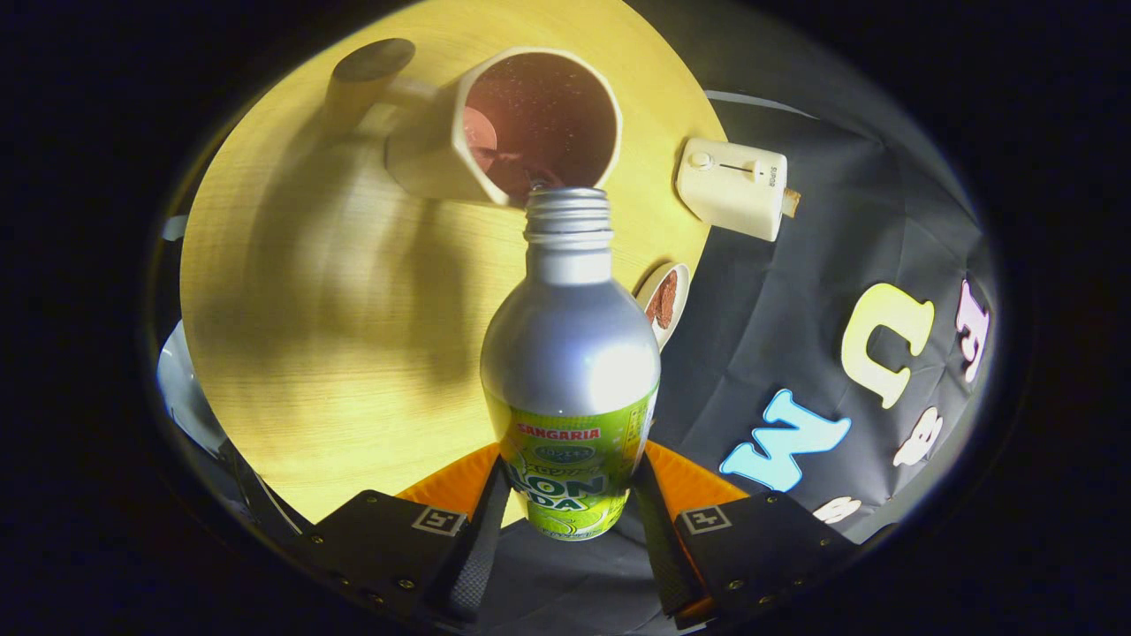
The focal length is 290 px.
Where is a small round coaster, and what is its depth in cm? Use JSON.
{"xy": [664, 302], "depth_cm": 48.1}
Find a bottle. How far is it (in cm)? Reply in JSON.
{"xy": [570, 371], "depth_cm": 7.8}
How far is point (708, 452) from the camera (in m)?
0.667
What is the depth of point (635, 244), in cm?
36.9
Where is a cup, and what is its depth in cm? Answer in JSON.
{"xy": [521, 128], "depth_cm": 14.6}
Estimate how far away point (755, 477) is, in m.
0.585
